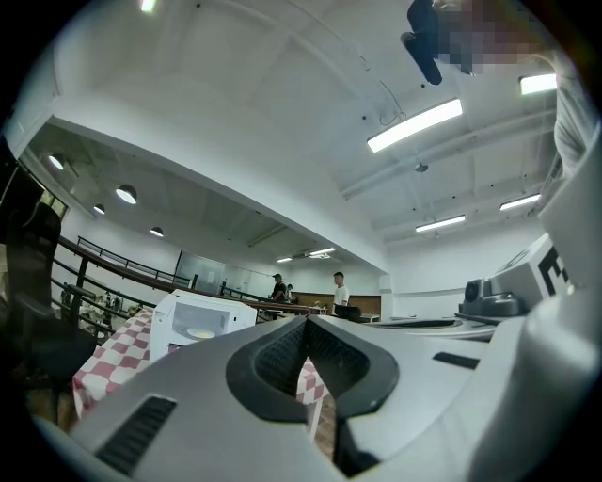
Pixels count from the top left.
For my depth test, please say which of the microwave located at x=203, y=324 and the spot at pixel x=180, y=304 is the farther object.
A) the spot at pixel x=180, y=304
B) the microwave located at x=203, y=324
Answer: B
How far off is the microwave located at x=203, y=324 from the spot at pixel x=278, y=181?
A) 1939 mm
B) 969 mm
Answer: A
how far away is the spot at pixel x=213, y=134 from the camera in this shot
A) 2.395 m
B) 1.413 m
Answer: B
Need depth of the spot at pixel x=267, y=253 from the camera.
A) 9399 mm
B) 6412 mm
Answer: B
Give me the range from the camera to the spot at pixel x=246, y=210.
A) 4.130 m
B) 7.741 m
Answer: A
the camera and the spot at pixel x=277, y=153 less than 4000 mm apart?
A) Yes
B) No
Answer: A
